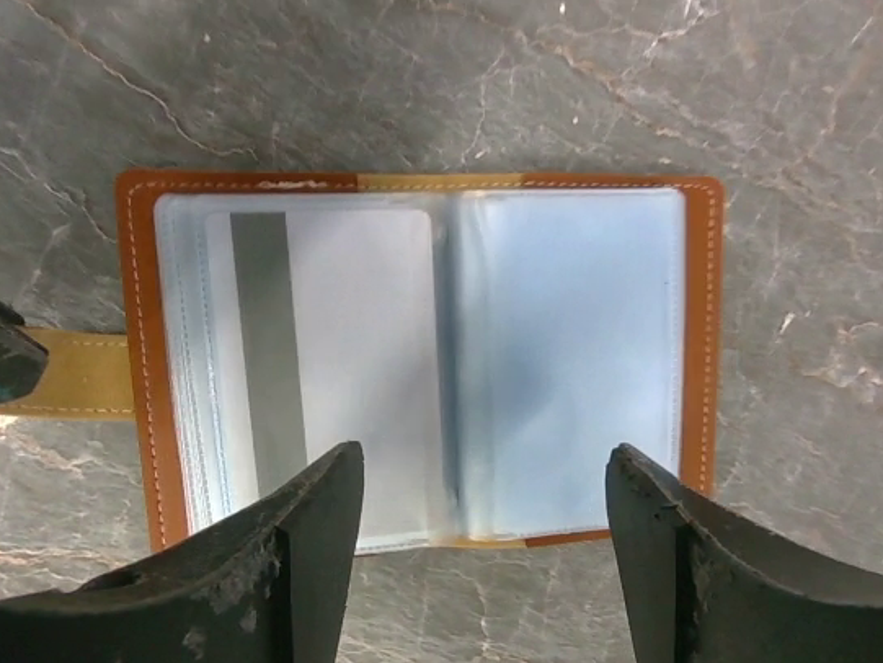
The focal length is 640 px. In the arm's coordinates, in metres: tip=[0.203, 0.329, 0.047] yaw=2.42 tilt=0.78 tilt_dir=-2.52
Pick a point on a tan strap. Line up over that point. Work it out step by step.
Tan strap: at (87, 382)
Where the gripper would land: (464, 439)
Offset right in the picture ≈ -0.094 m
Offset up in the picture ≈ 0.017 m
Picture right, in the arm's axes = (cos(yaw), sin(yaw)) = (cos(2.42), sin(2.42)) = (-0.751, 0.661)
Picture up, in the arm's axes = (-sin(yaw), cos(yaw)) = (-0.661, -0.751)
Move = offset right × picture right + offset up × picture up = -0.094 × (-0.751, 0.661) + 0.017 × (-0.661, -0.751) = (0.059, -0.075) m
Goal = tip + move = (0.203, 0.329) + (0.059, -0.075) = (0.262, 0.254) m
Distance to move = √(0.059² + (-0.075)²) = 0.095 m
Lined up before moving (within 0.02 m)? 0.095 ≥ 0.02, so no
